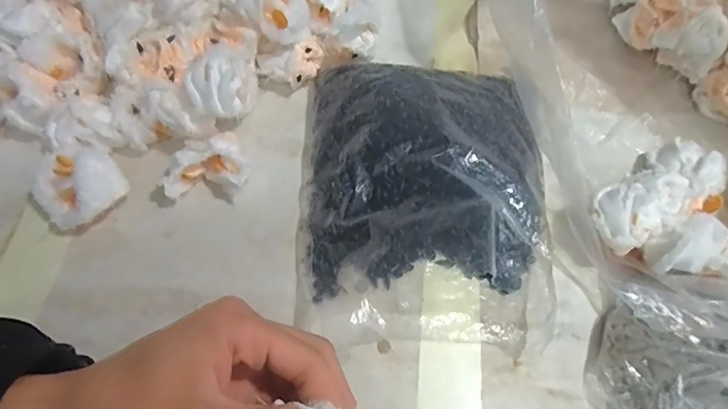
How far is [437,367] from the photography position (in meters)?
0.337

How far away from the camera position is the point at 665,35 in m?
0.446

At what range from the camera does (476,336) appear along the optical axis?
1.140 ft

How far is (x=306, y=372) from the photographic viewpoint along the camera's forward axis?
224 millimetres

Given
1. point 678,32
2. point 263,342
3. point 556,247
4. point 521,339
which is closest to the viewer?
point 263,342

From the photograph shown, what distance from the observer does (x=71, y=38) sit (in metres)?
0.390

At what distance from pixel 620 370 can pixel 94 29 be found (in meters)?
0.478

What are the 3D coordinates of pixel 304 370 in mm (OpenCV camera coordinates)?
(-28, 78, 224)

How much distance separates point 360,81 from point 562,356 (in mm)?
265

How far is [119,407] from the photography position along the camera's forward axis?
0.648ft

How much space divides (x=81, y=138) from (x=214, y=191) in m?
0.108

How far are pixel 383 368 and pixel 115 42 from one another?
1.077 ft

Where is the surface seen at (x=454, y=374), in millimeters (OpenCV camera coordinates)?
(63, 119, 335)

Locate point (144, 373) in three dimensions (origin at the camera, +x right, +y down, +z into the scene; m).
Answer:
(-0.094, 0.073, 0.206)

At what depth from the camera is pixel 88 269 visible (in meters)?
0.347

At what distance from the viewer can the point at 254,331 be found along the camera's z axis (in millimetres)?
222

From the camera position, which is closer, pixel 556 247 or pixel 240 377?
pixel 240 377

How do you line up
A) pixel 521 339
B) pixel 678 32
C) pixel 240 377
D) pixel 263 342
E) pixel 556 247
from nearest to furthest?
pixel 263 342 < pixel 240 377 < pixel 521 339 < pixel 556 247 < pixel 678 32

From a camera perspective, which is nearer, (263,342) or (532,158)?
(263,342)

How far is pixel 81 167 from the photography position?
0.336 meters

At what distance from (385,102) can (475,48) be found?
0.157m

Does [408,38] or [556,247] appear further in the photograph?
[408,38]

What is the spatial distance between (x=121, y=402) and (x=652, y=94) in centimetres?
50.5
